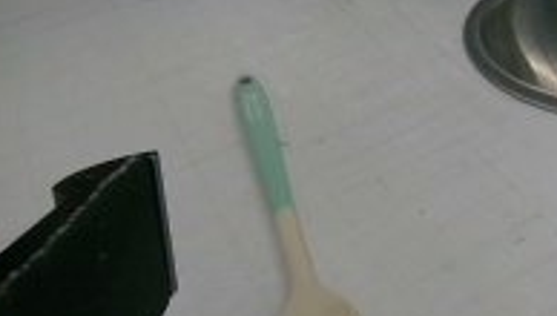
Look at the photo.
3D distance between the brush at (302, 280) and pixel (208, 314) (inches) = 1.5
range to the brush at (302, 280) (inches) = 9.9
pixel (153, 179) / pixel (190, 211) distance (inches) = 8.2
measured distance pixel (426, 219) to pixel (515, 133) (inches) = 2.7
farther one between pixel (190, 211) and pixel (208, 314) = pixel (190, 211)
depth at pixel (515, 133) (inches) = 11.5
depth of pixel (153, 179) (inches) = 3.6
